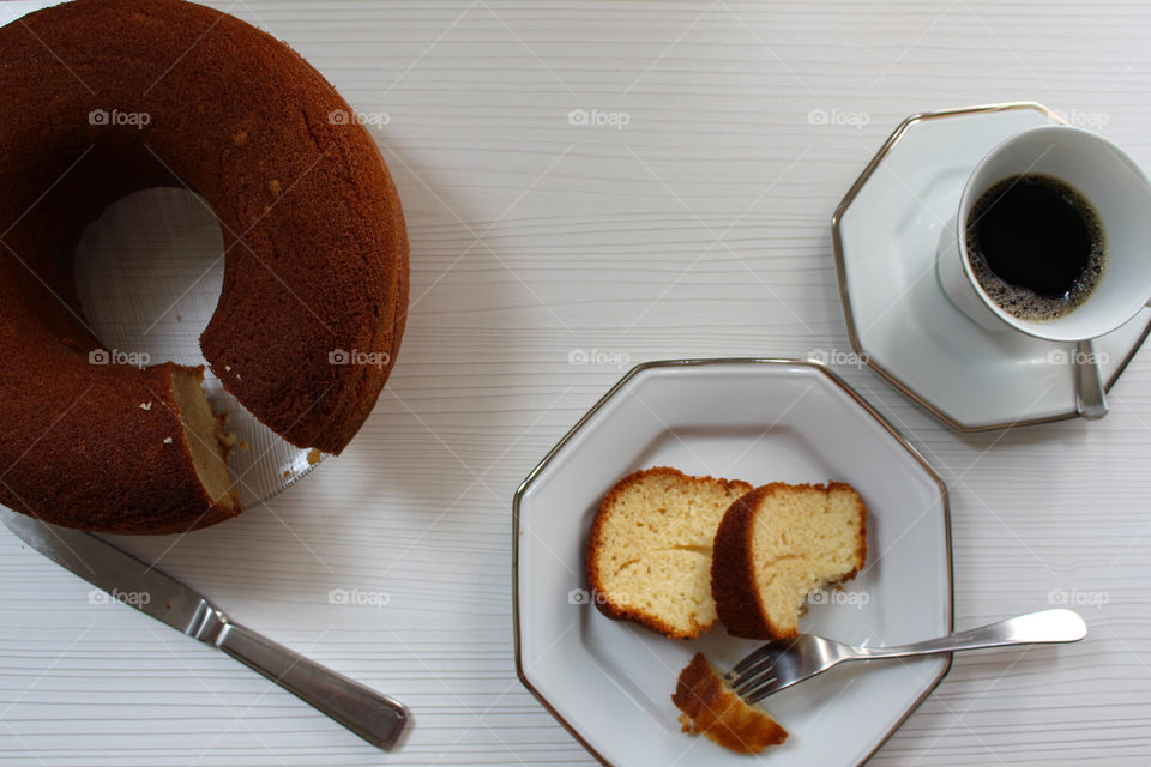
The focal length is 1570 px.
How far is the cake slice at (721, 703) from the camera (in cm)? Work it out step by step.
Opposite edges: (690, 660), (781, 744)
Real span: about 5.4 cm
Apparent span = sqrt((781 - 690)^2 + (744 - 660)^2) = 124 px
Distance from the camera = focal length * real span / apparent span = 1570 * 5.4 / 124 = 68.4 cm
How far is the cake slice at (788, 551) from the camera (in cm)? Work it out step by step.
Opposite edges: (781, 482), (781, 639)
Real span: about 6.8 cm
Apparent span = 639 - 482 = 157 px
Distance from the camera = focal length * real span / apparent span = 1570 * 6.8 / 157 = 68.0 cm
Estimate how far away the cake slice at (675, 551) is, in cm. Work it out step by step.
Opposite edges: (681, 471), (641, 625)
Real span: about 7.0 cm
Apparent span = sqrt((681 - 641)^2 + (625 - 471)^2) = 159 px
Distance from the camera = focal length * real span / apparent span = 1570 * 7.0 / 159 = 69.1 cm
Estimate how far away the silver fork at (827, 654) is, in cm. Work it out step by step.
Opposite edges: (725, 677), (1073, 611)
Real span: about 15.4 cm
Apparent span = sqrt((1073 - 725)^2 + (677 - 611)^2) = 354 px
Distance from the camera = focal length * real span / apparent span = 1570 * 15.4 / 354 = 68.3 cm
